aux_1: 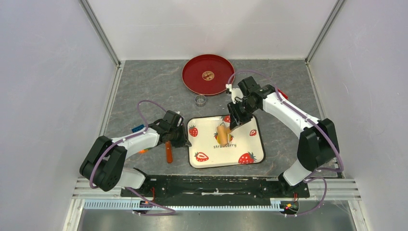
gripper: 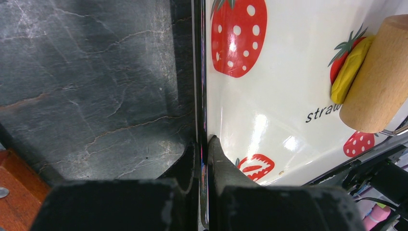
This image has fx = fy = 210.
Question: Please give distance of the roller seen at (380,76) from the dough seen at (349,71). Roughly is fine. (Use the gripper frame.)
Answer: 2 cm

